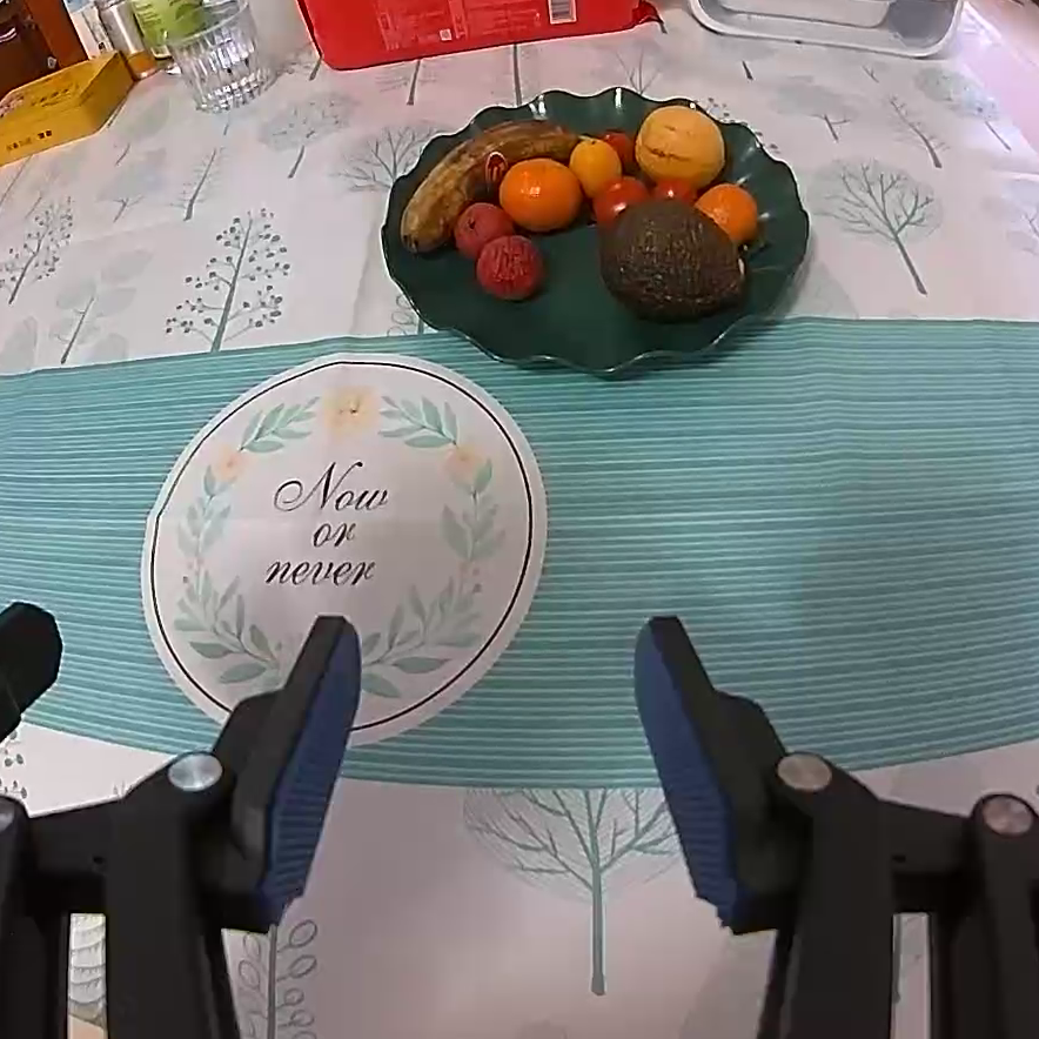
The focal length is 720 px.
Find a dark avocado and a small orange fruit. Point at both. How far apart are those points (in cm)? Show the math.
Dark avocado: at (667, 261), depth: about 32.0 cm
Small orange fruit: at (542, 198), depth: about 37.8 cm
Difference in the image plane: about 7.4 cm
Depth difference = 37.8 - 32.0 = 5.8 cm
Total distance = sqrt(difference in the image plane^2 + depth difference^2) = sqrt(7.4^2 + 5.8^2) = 9.4 cm
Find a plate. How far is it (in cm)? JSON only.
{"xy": [575, 324], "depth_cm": 36.6}
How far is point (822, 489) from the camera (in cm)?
30.5
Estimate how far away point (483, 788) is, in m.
0.260
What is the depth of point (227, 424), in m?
0.372
